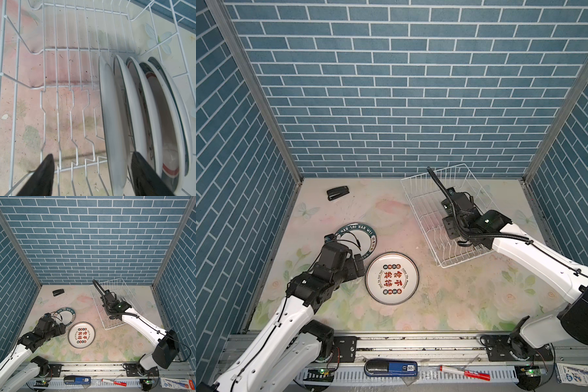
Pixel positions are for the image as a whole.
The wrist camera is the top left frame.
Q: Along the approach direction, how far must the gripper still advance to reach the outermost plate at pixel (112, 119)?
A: 4.2 cm.
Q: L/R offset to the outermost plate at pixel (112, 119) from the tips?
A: Something like 2.2 cm right.
